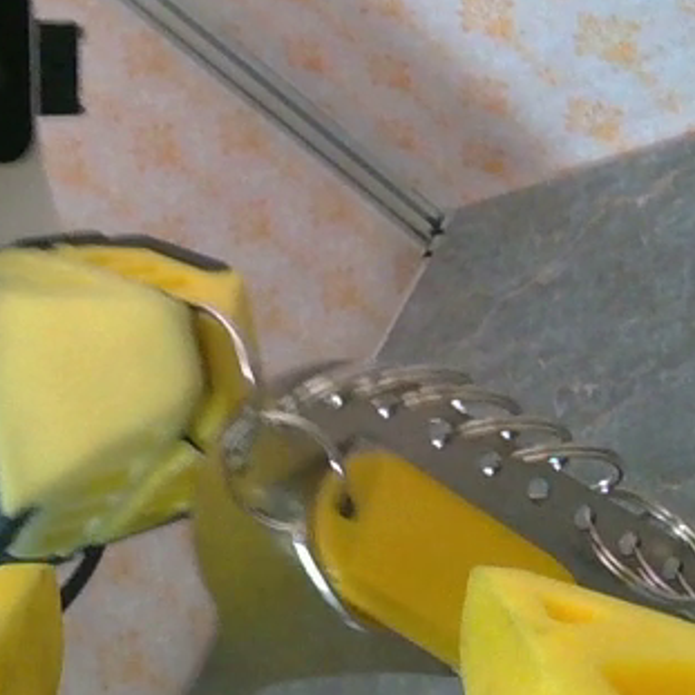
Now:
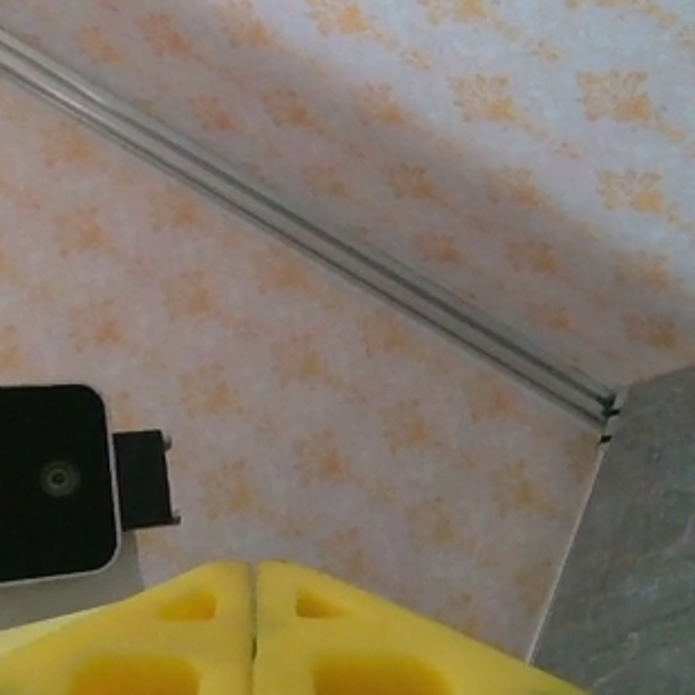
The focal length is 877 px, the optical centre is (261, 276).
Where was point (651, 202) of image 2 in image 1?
[502, 28]
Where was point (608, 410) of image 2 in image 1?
[435, 229]
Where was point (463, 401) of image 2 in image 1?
[307, 205]
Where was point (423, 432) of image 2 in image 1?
[267, 229]
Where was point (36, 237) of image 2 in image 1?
out of view
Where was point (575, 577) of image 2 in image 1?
[382, 365]
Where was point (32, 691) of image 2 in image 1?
on the gripper
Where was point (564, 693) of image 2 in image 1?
on the gripper
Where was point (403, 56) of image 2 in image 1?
out of view
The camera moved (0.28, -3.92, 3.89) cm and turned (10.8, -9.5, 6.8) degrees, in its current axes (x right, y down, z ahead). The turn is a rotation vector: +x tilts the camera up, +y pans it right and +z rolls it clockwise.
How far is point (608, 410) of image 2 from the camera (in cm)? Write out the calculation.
Match in image 1: (435, 229)
Lens distortion: small
Without the rotation = (435, 229) rotated by (-10.8, 9.5, -6.8) degrees = (597, 366)
Disparity in y = 366 - 410 = -44 px
Pixels from centre = 366 - 276 = 90 px
Depth = (focal length * move down - pixels from centre * move ahead) / disparity = (877 * (-3.92) - 90 * 3.89) / (-44) = (-3437.84 - 350.1) / (-44) = -3787.94 / (-44) = 86.1 cm
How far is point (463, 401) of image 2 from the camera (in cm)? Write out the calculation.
Match in image 1: (307, 205)
Lens distortion: small
Without the rotation = (307, 205) rotated by (-10.8, 9.5, -6.8) degrees = (457, 357)
Disparity in y = 357 - 401 = -44 px
Pixels from centre = 357 - 276 = 81 px
Depth = (focal length * move down - pixels from centre * move ahead) / disparity = (877 * (-3.92) - 81 * 3.89) / (-44) = (-3437.84 - 315.09) / (-44) = -3752.93 / (-44) = 85.3 cm
